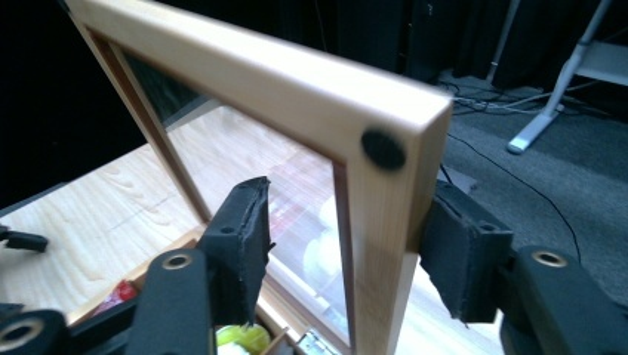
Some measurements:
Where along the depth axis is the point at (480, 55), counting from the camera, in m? It's roughly 1.875 meters from the lens.
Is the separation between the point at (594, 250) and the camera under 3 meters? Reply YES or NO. YES
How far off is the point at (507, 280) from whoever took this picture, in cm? Roughly 6.7 centimeters.
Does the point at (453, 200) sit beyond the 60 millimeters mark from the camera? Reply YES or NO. YES
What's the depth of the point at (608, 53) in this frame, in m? Approximately 1.345 meters.
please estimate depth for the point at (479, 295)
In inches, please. Somewhere near 2.9 inches.
